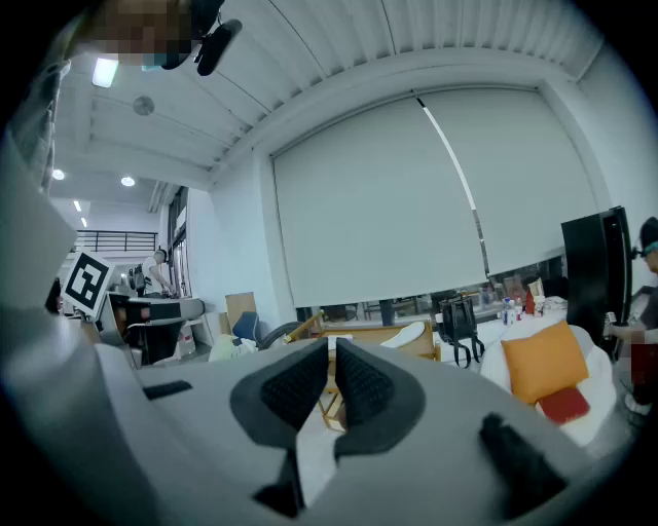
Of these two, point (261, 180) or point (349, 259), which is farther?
point (261, 180)

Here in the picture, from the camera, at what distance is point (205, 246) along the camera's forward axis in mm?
2071

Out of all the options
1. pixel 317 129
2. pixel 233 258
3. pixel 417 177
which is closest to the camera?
pixel 417 177

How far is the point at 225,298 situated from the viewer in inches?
70.67

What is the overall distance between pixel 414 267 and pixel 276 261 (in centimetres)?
126.6

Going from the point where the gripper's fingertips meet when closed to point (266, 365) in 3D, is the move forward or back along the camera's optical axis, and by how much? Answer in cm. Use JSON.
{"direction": "back", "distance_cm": 3.9}

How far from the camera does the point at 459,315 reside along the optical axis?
885mm

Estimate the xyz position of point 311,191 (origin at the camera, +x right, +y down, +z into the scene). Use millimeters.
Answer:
(-215, -713, 1465)

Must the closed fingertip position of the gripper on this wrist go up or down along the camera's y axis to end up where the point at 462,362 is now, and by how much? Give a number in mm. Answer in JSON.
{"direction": "down", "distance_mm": 620}

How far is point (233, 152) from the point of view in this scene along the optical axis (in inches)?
62.88

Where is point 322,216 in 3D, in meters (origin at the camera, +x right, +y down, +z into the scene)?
(-0.095, -0.437, 1.419)

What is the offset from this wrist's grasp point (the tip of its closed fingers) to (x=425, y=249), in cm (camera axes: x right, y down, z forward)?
(71.2, -15.7, 97.2)

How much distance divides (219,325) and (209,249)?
114.5 centimetres

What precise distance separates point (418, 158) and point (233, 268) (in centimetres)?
223.7

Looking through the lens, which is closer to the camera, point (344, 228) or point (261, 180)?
point (344, 228)

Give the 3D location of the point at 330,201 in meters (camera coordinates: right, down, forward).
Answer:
(-0.018, -0.565, 1.383)

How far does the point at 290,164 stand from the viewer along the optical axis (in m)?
1.569

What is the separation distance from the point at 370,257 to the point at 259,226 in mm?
1135

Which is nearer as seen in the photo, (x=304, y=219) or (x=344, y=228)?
(x=344, y=228)

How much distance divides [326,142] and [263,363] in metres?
1.856

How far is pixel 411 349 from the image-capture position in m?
0.584

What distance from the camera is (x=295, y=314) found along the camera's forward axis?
1.589 metres

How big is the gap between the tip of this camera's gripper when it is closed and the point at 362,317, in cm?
179.3

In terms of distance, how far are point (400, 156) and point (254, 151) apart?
1652mm

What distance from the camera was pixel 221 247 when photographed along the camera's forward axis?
6.007 ft

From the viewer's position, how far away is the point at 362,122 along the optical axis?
1.221 metres

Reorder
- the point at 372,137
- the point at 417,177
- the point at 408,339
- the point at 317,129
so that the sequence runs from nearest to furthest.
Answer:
the point at 408,339, the point at 417,177, the point at 372,137, the point at 317,129
